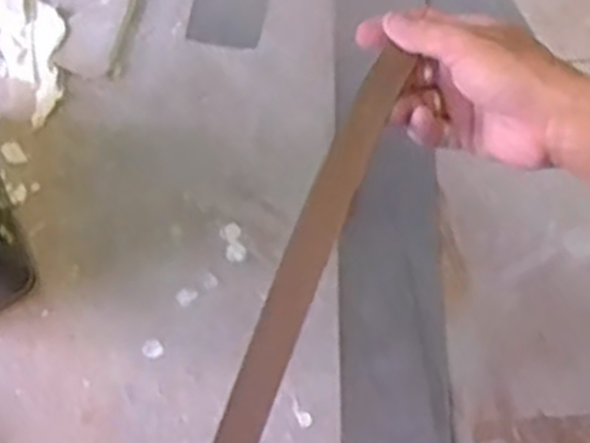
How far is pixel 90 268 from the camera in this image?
69.2 centimetres

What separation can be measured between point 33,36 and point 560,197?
17.68 inches

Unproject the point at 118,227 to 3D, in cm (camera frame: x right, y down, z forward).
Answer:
(-13.9, 0.4, 69.8)

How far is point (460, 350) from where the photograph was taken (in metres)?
0.654

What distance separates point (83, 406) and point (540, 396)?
0.332 metres

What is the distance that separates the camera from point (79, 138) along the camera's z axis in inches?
28.37

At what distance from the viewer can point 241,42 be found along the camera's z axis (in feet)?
2.428

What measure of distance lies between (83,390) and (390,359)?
22.7 centimetres

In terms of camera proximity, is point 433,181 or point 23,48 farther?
point 23,48

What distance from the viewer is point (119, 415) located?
26.00 inches

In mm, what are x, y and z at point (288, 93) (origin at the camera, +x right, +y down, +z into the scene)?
(-5, -105, 720)

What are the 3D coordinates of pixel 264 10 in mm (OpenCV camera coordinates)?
(-26, -180, 745)

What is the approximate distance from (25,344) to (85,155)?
0.154 meters

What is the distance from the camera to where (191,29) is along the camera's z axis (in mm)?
746

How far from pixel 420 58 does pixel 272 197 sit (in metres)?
0.221

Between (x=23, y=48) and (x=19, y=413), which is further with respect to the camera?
(x=23, y=48)

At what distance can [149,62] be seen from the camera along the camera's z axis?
0.738 m

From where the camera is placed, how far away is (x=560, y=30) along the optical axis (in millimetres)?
708

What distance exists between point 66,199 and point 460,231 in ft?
1.018

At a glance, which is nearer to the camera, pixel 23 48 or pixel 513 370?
pixel 513 370

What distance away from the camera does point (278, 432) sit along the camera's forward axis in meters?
0.648
